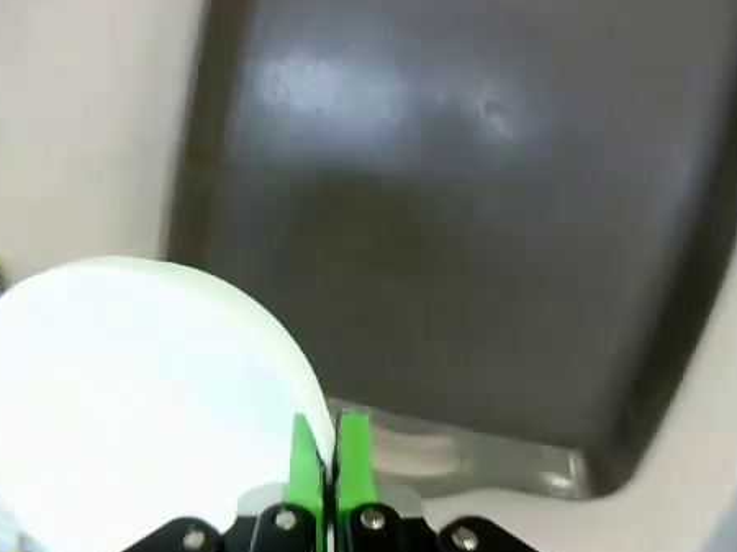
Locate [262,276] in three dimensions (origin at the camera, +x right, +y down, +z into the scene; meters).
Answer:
(-0.056, 0.000, 0.315)

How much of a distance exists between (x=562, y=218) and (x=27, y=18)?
1.025ft

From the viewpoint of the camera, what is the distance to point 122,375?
16.1 centimetres

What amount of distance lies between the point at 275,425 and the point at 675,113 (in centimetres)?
24.7

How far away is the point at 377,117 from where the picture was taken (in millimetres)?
283

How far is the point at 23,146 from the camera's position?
11.83 inches

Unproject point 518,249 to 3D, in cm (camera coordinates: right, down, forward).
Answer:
(7.7, -1.4, 30.0)

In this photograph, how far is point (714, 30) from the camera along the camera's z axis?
0.252m

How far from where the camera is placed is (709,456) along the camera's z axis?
1.100 ft

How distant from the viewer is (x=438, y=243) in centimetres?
30.2

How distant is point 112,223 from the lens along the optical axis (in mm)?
313

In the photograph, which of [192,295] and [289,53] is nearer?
[192,295]

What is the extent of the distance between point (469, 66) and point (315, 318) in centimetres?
15.4

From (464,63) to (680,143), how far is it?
12.0cm

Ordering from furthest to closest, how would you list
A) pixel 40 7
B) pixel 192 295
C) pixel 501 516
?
pixel 501 516 > pixel 40 7 > pixel 192 295

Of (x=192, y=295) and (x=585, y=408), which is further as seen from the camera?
(x=585, y=408)

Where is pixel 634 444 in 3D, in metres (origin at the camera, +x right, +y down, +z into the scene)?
(0.156, 0.097, 0.314)

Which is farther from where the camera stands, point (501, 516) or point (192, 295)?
point (501, 516)

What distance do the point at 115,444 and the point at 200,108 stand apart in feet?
0.539

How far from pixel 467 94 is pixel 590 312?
0.436ft

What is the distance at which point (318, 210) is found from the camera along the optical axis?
0.301m

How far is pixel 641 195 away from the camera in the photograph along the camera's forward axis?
28.5 centimetres

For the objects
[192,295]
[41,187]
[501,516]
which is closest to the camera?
[192,295]
